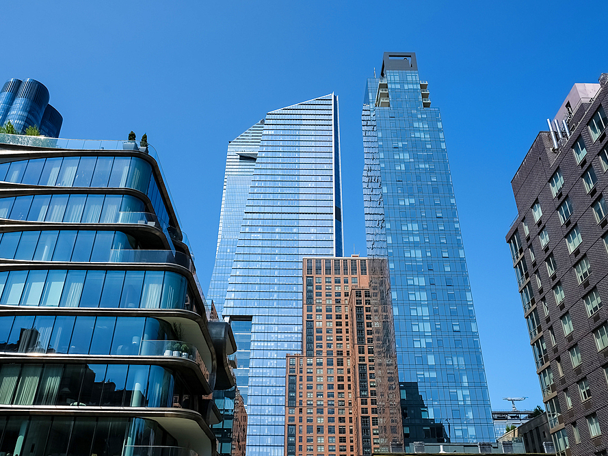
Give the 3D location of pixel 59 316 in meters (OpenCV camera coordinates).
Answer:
(-15.02, 5.45, 31.87)

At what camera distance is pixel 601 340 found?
3813cm

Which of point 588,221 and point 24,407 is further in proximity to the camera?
point 588,221

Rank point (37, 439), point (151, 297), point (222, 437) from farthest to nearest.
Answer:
point (222, 437) > point (151, 297) > point (37, 439)

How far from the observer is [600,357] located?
37.9 metres

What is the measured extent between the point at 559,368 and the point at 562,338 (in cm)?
299

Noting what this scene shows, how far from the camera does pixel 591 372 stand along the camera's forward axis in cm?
3910

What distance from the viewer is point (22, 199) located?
119 feet

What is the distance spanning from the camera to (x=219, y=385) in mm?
47933

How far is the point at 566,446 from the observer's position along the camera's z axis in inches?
1697

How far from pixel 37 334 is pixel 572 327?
39.7m

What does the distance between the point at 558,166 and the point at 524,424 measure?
3968 cm

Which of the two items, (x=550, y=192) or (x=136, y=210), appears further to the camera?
(x=550, y=192)

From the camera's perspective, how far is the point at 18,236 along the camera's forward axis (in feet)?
115

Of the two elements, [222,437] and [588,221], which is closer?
[588,221]

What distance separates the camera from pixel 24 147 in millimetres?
37948

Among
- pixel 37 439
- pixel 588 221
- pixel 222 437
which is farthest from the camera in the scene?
pixel 222 437

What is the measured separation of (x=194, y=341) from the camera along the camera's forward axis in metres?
37.9

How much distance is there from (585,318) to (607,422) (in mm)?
7570

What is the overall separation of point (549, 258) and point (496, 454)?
2807 cm

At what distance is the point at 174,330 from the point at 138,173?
1160 centimetres

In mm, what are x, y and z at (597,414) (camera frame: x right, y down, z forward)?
(21338, 13585, 38157)

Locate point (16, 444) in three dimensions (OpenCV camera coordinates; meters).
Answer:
(-15.51, 11.63, 27.96)
